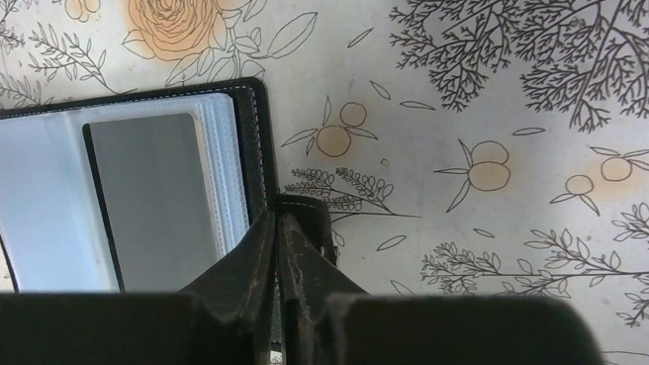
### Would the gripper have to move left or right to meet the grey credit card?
left

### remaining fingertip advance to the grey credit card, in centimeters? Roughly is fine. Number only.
3

